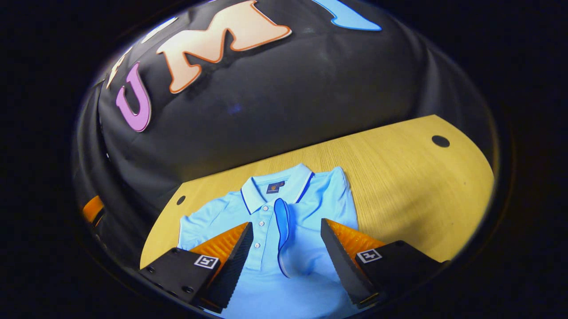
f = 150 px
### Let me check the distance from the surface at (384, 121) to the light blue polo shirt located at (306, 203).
0.344 metres

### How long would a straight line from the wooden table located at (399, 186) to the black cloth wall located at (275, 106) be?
0.317 metres

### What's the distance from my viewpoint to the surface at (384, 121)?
0.320 metres

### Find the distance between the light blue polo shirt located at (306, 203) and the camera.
0.228 metres

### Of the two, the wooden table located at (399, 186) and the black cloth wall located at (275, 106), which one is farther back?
the black cloth wall

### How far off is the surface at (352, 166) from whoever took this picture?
0.265 metres

